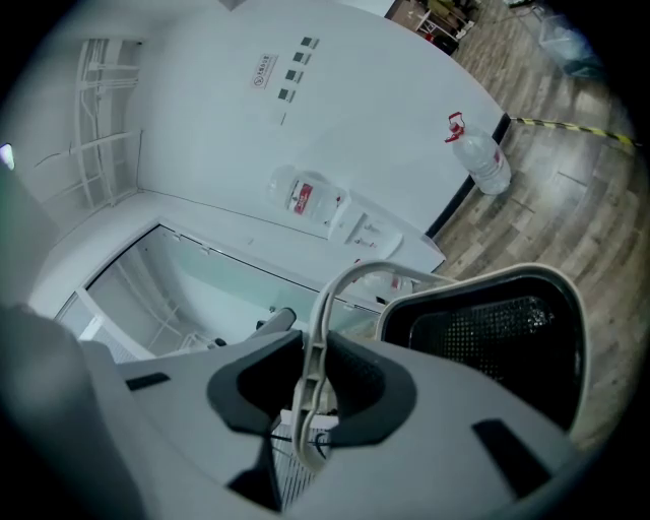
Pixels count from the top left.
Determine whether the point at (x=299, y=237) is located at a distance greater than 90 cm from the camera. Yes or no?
Yes

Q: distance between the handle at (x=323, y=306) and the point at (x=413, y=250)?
96.5 cm

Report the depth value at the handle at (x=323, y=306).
11.1 cm

